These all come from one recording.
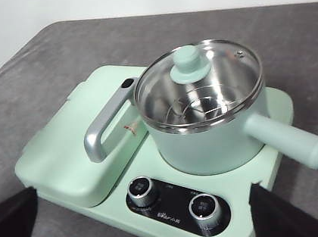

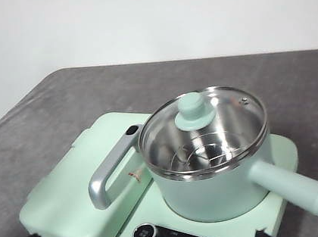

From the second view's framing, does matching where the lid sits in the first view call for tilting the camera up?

No

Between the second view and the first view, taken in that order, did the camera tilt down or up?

Down

